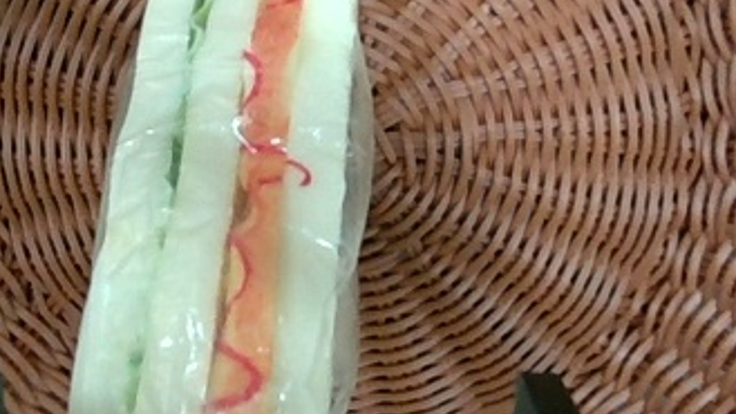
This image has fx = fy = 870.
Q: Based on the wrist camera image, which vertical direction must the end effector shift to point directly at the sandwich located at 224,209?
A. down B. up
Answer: B
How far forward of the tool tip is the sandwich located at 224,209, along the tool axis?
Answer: 12 mm
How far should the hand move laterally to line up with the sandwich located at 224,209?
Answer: left 8 mm
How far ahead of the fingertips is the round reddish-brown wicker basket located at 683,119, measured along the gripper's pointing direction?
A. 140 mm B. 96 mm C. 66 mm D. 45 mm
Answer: B
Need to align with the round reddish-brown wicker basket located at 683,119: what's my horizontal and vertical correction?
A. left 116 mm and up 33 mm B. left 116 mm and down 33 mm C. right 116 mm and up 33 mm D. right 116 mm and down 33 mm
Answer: C
